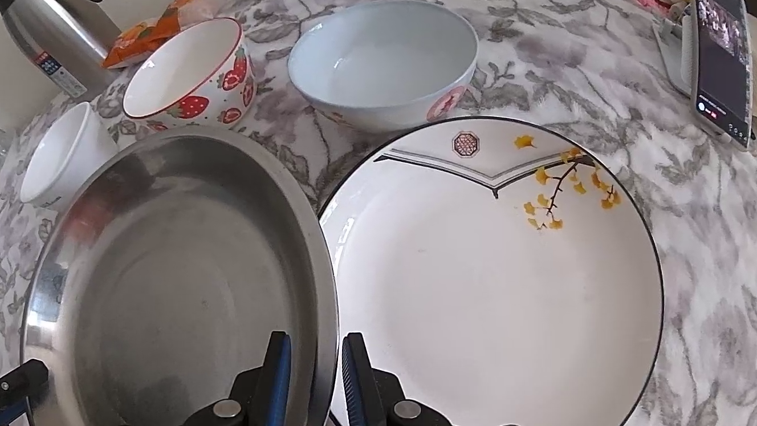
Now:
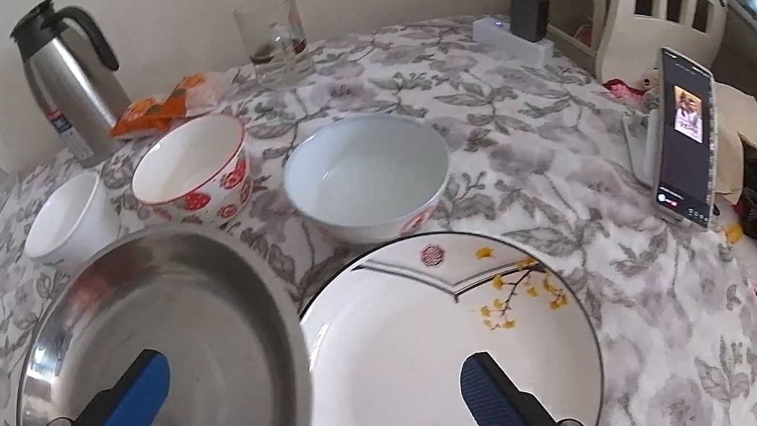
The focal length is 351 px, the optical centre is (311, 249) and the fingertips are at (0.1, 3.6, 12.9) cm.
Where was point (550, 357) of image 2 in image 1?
[605, 264]
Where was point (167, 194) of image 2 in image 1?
[161, 104]
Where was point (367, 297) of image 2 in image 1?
[395, 190]
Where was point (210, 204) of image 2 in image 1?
[209, 108]
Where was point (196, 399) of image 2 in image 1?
[205, 330]
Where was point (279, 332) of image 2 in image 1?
[295, 238]
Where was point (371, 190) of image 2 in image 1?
[391, 74]
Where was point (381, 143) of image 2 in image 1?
[397, 27]
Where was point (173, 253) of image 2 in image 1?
[172, 164]
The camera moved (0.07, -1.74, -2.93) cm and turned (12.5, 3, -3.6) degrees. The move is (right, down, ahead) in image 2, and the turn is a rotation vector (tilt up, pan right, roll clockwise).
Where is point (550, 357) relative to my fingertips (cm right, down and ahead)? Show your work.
Match in image 1: (605, 264)
Lens distortion: too large to triangulate
Estimated depth ≈ 16.6 cm
Right of the camera ≈ 14.1 cm
Down from the camera ≈ 6.4 cm
From the fingertips = (right, down, depth) - fingertips = (14.1, 6.4, 16.6) - (0.1, 3.6, 12.9) = (14.0, 2.8, 3.7) cm
If I closed now, would that point be between the fingertips? no
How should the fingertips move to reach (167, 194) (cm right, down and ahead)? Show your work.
Match in image 1: (161, 104)
Lens distortion: too large to triangulate
Estimated depth ≈ 31.8 cm
Right of the camera ≈ -14.0 cm
Down from the camera ≈ -5.4 cm
From the fingertips = (right, down, depth) - fingertips = (-14.0, -5.4, 31.8) - (0.1, 3.6, 12.9) = (-14.1, -9.0, 18.9) cm
If I closed now, would that point be between the fingertips? no
